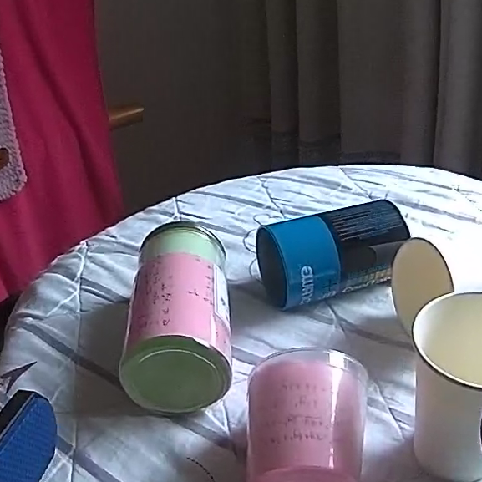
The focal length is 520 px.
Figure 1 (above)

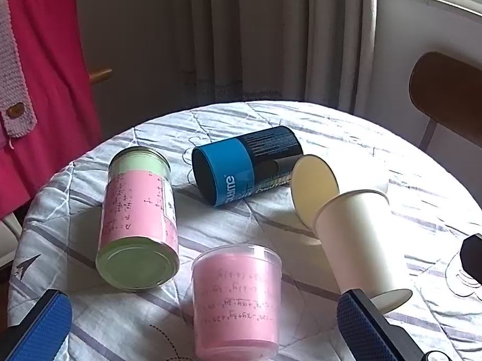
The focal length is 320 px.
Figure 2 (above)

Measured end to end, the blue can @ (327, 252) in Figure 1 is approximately 12.0 cm.
